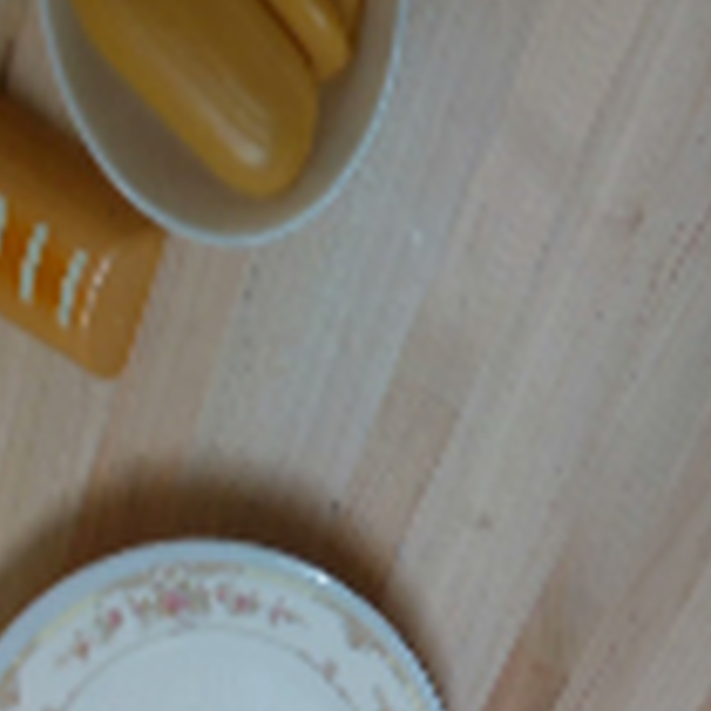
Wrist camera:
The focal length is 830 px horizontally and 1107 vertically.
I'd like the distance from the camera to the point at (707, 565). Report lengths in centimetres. The depth of the point at (707, 565) is 37.5 cm.
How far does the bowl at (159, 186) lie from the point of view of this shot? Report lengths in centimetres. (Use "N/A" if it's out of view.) In this image, the depth of the bowl at (159, 186) is roughly 27.9 cm.
